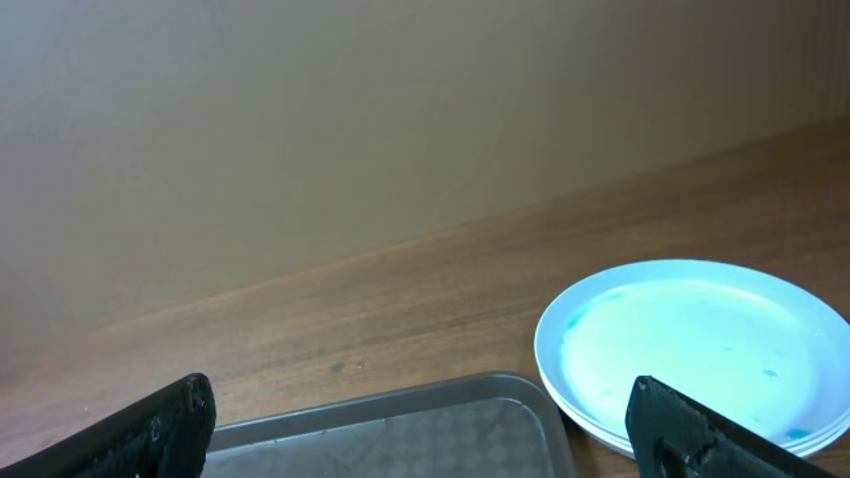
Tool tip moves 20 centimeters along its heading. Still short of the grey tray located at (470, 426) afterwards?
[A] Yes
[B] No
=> [B] No
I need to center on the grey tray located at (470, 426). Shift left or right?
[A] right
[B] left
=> [A] right
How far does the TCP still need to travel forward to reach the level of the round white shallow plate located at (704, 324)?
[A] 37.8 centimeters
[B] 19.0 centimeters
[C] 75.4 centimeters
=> [B] 19.0 centimeters
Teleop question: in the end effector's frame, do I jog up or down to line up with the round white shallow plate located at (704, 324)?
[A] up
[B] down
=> [B] down
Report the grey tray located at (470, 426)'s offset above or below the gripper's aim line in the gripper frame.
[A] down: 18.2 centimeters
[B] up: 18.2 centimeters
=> [A] down: 18.2 centimeters
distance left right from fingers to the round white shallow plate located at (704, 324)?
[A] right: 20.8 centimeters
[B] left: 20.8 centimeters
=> [A] right: 20.8 centimeters
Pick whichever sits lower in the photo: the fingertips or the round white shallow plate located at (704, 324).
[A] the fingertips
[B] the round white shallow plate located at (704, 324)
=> [A] the fingertips
